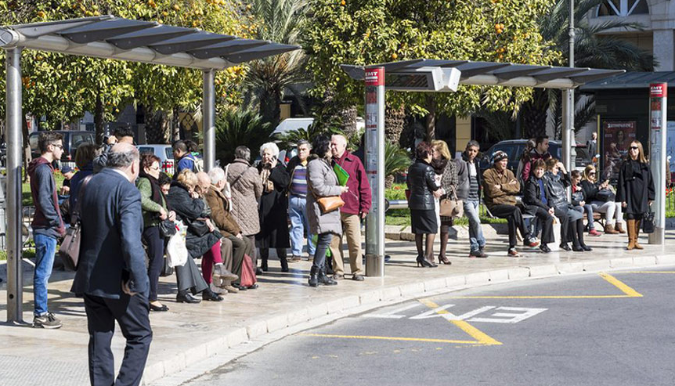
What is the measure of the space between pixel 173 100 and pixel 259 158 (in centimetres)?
281

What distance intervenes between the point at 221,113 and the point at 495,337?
16.4 meters

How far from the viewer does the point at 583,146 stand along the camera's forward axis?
28.0 metres

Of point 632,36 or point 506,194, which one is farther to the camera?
point 632,36

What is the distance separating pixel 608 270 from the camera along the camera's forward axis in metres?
13.9

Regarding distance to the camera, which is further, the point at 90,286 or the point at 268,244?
the point at 268,244

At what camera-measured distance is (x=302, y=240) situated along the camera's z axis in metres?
14.1

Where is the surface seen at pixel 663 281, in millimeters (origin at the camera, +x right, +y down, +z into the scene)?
(4062, 1102, 12618)

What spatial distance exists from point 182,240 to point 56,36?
7.54 ft

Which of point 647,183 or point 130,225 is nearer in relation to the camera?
point 130,225

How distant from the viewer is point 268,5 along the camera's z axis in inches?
1545

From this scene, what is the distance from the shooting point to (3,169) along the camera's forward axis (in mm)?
35571

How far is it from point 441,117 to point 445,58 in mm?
29474

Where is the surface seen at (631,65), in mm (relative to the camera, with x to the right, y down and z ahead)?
(10582, -4593, 36456)

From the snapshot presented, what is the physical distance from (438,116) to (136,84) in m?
11.2

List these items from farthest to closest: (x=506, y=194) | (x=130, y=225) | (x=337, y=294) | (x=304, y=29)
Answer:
(x=304, y=29) → (x=506, y=194) → (x=337, y=294) → (x=130, y=225)

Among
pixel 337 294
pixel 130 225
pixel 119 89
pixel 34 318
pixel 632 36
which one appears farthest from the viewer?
pixel 632 36

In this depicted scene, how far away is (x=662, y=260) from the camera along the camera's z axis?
14666 millimetres

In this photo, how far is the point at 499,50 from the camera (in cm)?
2382

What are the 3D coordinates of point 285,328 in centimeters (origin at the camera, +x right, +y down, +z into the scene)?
(-50, 130, 973)

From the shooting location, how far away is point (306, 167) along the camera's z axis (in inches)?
500

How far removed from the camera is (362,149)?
14079mm

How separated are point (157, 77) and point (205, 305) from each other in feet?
37.7
